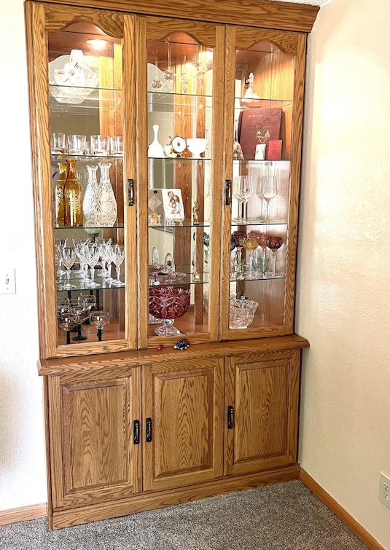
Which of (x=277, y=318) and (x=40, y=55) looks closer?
(x=40, y=55)

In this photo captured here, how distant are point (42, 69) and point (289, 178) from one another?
1252 millimetres

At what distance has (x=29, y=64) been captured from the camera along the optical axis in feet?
7.11

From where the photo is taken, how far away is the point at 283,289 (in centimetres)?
274

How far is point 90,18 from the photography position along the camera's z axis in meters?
2.20

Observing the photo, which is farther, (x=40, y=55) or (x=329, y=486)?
(x=329, y=486)

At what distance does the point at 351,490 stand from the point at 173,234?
1.43 m

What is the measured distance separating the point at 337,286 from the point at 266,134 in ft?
2.77

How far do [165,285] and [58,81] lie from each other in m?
1.03

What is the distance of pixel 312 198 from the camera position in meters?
2.58

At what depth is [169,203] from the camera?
251 cm

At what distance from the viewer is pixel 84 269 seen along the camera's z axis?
2.43 metres

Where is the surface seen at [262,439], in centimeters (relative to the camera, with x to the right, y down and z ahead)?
(35, 84, 273)

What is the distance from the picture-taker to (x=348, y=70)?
7.43ft

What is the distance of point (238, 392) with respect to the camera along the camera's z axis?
2.64 metres

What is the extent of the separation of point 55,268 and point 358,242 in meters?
1.32

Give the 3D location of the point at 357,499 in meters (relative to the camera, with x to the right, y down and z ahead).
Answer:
(0.72, 1.00, 2.36)

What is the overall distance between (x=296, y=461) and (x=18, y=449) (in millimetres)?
1406

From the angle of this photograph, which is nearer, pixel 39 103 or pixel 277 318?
pixel 39 103

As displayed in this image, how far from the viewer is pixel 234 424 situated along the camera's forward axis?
2.66 m

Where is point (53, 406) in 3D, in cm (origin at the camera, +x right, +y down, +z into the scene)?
(-62, 58, 235)
